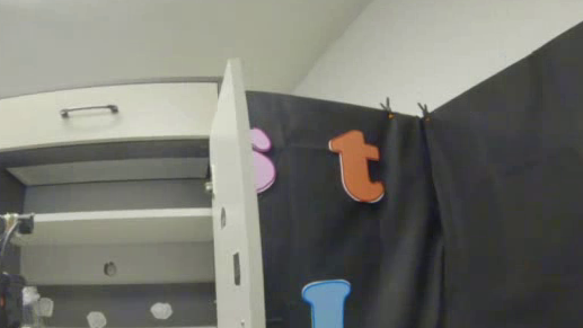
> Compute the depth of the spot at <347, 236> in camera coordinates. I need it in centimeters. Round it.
108 centimeters
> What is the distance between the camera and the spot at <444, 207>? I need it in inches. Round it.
48 inches
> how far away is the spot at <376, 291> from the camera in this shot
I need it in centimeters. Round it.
105 centimeters
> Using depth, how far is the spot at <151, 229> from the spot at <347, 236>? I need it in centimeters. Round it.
62 centimeters
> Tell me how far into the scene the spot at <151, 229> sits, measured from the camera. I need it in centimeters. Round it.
67 centimeters
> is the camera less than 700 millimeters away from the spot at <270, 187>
no
